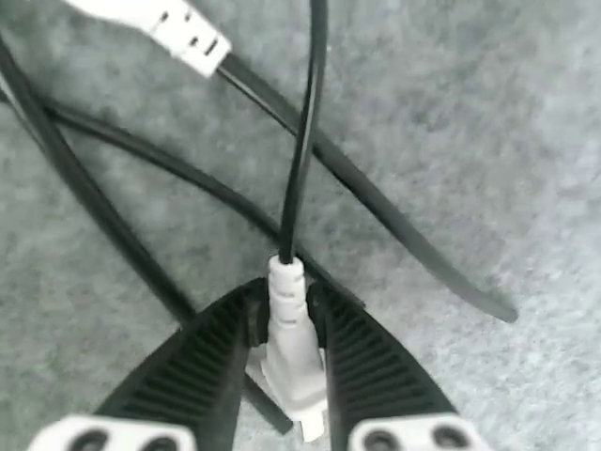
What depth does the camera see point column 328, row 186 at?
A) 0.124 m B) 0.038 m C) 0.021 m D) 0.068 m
A
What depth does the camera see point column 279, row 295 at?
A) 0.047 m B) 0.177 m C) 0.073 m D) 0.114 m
D
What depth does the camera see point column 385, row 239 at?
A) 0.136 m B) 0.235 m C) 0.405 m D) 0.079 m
A
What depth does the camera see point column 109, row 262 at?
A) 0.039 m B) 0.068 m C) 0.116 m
C
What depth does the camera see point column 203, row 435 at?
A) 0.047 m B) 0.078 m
B
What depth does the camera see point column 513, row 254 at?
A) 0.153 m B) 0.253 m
A
